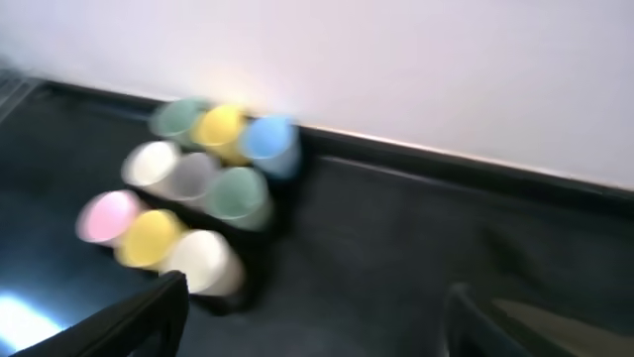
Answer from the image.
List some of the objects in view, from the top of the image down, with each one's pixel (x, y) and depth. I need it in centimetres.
- green cup: [174, 121]; 51.2 cm
- yellow cup: [219, 131]; 48.6 cm
- blue cup: [271, 142]; 46.8 cm
- white cup: [149, 167]; 47.3 cm
- gray cup: [189, 181]; 45.2 cm
- green cup: [240, 197]; 44.0 cm
- pink cup: [107, 216]; 45.0 cm
- yellow cup: [150, 239]; 41.9 cm
- white cup: [210, 267]; 38.4 cm

